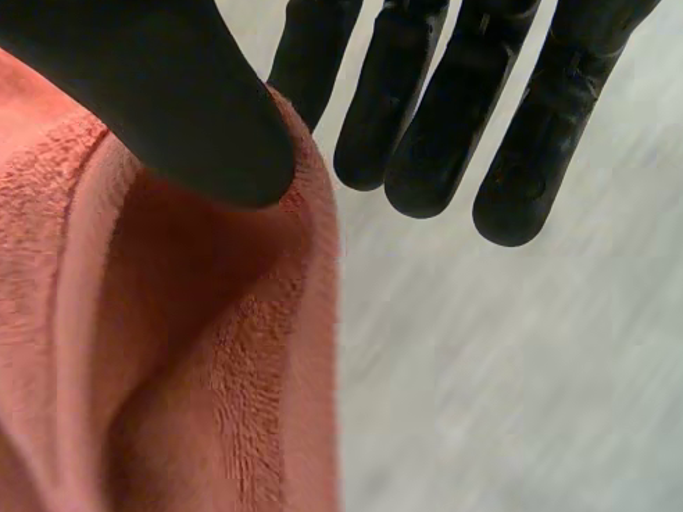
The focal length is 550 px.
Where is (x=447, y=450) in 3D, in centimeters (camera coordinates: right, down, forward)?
(11.1, 20.3, 58.1)

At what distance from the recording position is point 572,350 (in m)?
0.56

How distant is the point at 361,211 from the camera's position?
0.63 meters

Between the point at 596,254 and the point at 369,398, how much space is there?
283 mm

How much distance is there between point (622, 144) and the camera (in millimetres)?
560

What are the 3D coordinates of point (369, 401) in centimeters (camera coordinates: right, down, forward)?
(3.1, 15.9, 60.7)

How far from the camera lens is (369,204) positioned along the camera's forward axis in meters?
0.63

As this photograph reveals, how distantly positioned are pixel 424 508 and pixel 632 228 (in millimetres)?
360

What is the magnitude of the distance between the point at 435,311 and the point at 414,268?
52mm

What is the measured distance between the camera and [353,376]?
24.24 inches

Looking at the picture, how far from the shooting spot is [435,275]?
600 mm

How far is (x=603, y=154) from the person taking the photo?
564mm

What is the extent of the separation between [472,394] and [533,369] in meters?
0.07

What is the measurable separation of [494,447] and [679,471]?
16.9 centimetres

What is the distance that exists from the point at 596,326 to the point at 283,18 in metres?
0.51

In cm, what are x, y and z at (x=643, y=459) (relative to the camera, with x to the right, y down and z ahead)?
(29.1, 19.6, 53.3)

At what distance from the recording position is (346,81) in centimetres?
64.9

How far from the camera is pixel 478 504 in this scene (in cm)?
56.9
